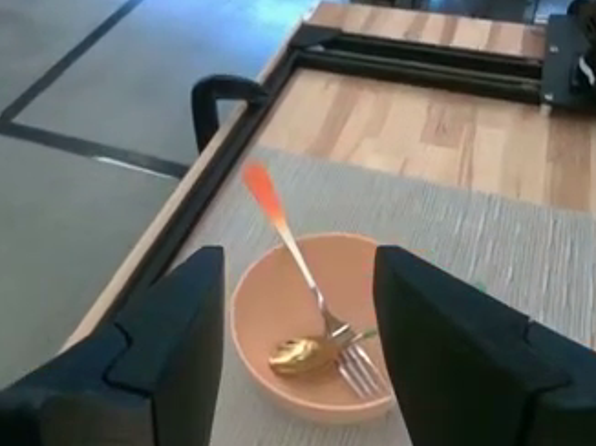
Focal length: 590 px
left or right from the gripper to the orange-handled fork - Right.
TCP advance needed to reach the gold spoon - 0.277 metres.
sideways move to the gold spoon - Right: 0.031 metres.
